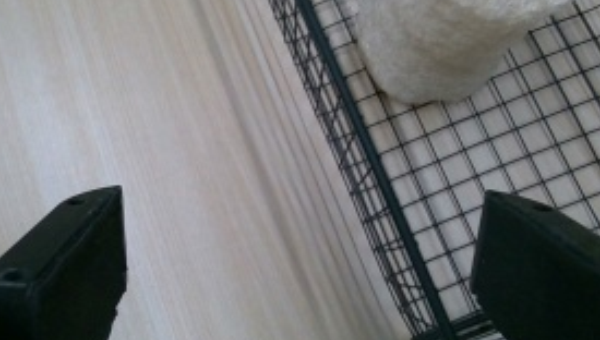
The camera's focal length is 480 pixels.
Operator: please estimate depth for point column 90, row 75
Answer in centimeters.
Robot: 22.6 centimetres
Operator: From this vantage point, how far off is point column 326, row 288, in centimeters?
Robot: 21.0 centimetres
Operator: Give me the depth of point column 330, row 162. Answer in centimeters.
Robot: 22.0 centimetres
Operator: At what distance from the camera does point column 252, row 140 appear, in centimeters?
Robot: 22.1 centimetres
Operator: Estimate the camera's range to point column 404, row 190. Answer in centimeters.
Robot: 21.8 centimetres
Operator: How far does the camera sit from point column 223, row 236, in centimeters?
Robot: 21.3 centimetres
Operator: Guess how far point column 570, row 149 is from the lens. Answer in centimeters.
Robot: 22.3 centimetres
